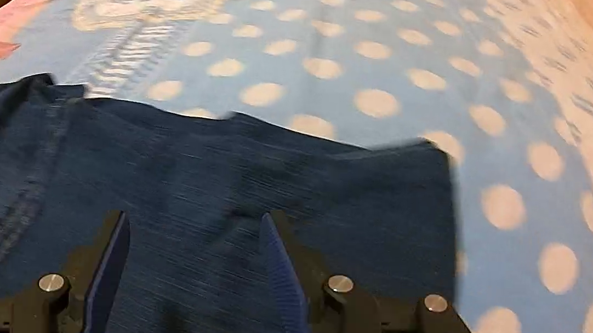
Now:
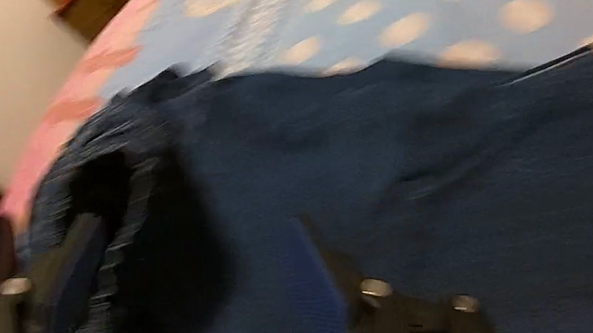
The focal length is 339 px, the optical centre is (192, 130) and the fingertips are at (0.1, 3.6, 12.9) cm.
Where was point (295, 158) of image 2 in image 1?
[142, 182]
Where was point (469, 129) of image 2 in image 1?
[299, 186]
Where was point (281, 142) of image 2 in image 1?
[132, 165]
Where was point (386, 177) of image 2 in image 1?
[220, 211]
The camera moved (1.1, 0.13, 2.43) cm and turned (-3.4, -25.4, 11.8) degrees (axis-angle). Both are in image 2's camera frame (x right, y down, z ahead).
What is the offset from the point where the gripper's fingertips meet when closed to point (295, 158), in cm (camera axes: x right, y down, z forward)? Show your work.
Same point in image 1: (142, 182)
Lens distortion: too large to triangulate
Depth by eye ≈ 17.8 cm
Right of the camera ≈ 5.6 cm
Down from the camera ≈ 1.5 cm
Offset = (right, down, depth) − fingertips = (5.6, 1.5, 17.8) − (0.1, 3.6, 12.9) = (5.5, -2.1, 4.9) cm
Between the fingers? no
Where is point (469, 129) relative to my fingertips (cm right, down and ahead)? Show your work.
Same point in image 1: (299, 186)
Lens distortion: too large to triangulate
Depth by eye ≈ 11.3 cm
Right of the camera ≈ 12.4 cm
Down from the camera ≈ 0.0 cm
Offset = (right, down, depth) − fingertips = (12.4, 0.0, 11.3) − (0.1, 3.6, 12.9) = (12.3, -3.6, -1.6) cm
Between the fingers? no
